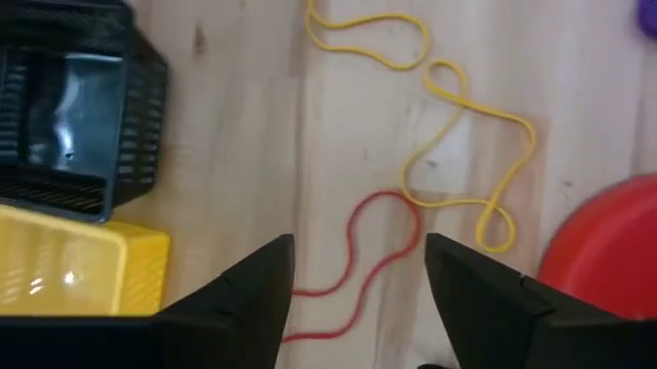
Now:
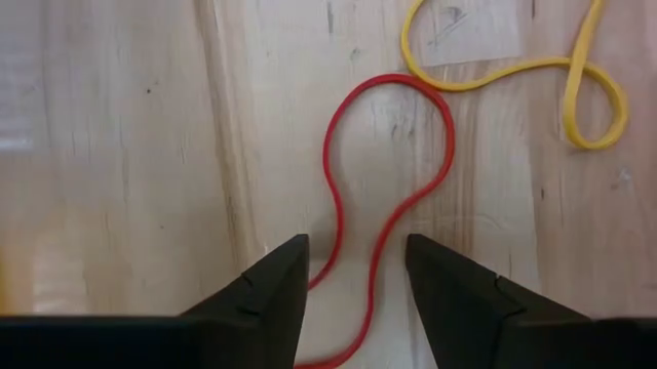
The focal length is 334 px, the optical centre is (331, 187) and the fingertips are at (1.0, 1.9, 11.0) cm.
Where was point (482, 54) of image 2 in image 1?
[443, 189]
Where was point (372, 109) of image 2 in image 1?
[378, 206]
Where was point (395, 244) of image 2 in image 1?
[379, 277]
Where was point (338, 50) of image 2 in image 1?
[366, 170]
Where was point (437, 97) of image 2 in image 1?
[414, 208]
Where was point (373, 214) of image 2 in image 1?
[369, 260]
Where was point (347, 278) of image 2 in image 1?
[350, 289]
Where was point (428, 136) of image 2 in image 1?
[405, 227]
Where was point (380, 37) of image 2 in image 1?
[390, 168]
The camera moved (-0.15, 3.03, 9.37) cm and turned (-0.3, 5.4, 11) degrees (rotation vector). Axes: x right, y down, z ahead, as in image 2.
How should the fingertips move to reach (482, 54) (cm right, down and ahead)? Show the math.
Same point in image 1: (443, 189)
Lens distortion: small
With the camera's turn undone = (443, 189) rotated by (0.3, -5.4, -11) degrees = (407, 169)
Parallax in y = 169 − 54 = 115 px
Pixels from centre = 169 − 187 = -18 px
Depth = (focal length × move down − pixels from centre × move ahead) / parallax = (334 × 3.03 − (-18) × 9.37) / 115 = (1012.02 − (-168.66)) / 115 = 1180.68 / 115 = 10.3 cm
Right of the camera = (x − centre x) × depth / focal length = (482 − 331) × 10.3 / 334 = 4.7 cm
Down from the camera = (y − centre y) × depth / focal length = (54 − 187) × 10.3 / 334 = -4.1 cm
From the fingertips = (right, down, depth) − fingertips = (4.7, -4.1, 10.3) − (1.0, 1.9, 11.0) = (3.7, -6.0, -0.7) cm
Between the fingers? no
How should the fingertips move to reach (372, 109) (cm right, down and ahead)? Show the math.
Same point in image 1: (378, 206)
Lens distortion: small
With the camera's turn undone = (378, 206) rotated by (0.3, -5.4, -11) degrees = (349, 198)
Parallax in y = 198 − 109 = 89 px
Pixels from centre = 198 − 187 = 11 px
Depth = (focal length × move down − pixels from centre × move ahead) / parallax = (334 × 3.03 − 11 × 9.37) / 89 = (1012.02 − 103.07) / 89 = 908.95 / 89 = 10.2 cm
Right of the camera = (x − centre x) × depth / focal length = (372 − 331) × 10.2 / 334 = 1.3 cm
Down from the camera = (y − centre y) × depth / focal length = (109 − 187) × 10.2 / 334 = -2.4 cm
From the fingertips = (right, down, depth) − fingertips = (1.3, -2.4, 10.2) − (1.0, 1.9, 11.0) = (0.3, -4.3, -0.8) cm
Between the fingers? no
